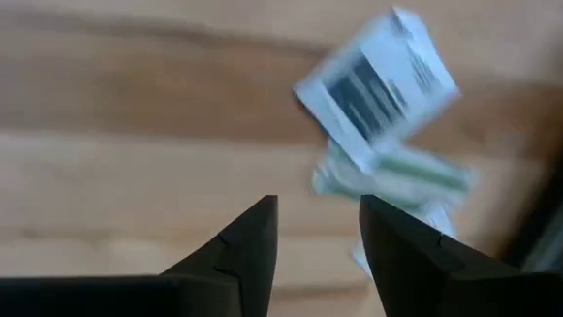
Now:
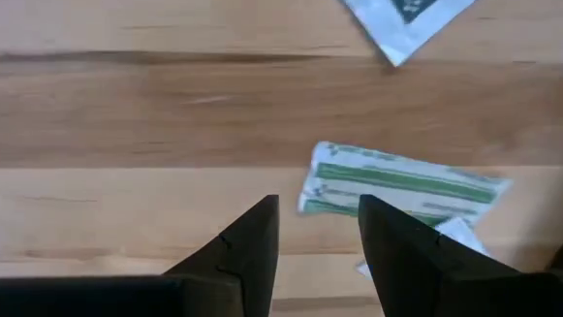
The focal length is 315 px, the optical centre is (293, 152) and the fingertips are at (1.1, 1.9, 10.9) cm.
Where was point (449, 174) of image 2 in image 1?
[428, 162]
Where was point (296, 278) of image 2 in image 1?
[292, 265]
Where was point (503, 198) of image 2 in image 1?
[470, 185]
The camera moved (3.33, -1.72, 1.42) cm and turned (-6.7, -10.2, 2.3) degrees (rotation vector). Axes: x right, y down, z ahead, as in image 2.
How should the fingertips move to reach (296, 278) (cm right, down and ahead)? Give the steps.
Match in image 1: (292, 265)
Lens distortion: small
With the camera's turn undone = (292, 265) rotated by (6.7, 10.2, -2.3) degrees = (352, 225)
Parallax in x = 352 - 296 = 56 px
Pixels from centre = 352 - 293 = 59 px
Depth = (focal length * move right - pixels from centre * move ahead) / parallax = (315 * 3.33 - 59 * 1.42) / 56 = (1048.95 - 83.78) / 56 = 965.17 / 56 = 17.2 cm
Right of the camera = (x - centre x) * depth / focal length = (296 - 293) * 17.2 / 315 = 0.2 cm
Down from the camera = (y - centre y) * depth / focal length = (278 - 152) * 17.2 / 315 = 6.9 cm
From the fingertips = (right, down, depth) - fingertips = (0.2, 6.9, 17.2) - (1.1, 1.9, 10.9) = (-0.9, 5.0, 6.3) cm
If I closed now, would that point be between the fingertips? no
